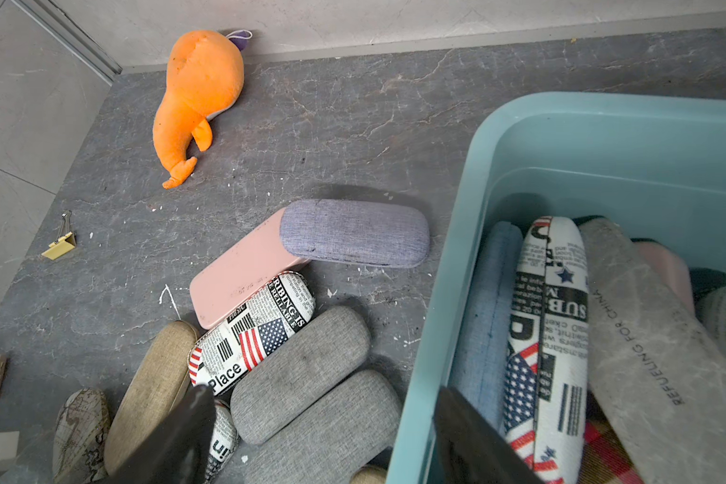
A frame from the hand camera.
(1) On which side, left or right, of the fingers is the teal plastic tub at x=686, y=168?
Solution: Right
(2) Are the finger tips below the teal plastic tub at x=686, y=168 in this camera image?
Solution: Yes
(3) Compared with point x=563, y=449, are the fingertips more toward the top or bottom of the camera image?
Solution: Top
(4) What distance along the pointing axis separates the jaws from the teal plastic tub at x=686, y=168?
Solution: 10.6 centimetres
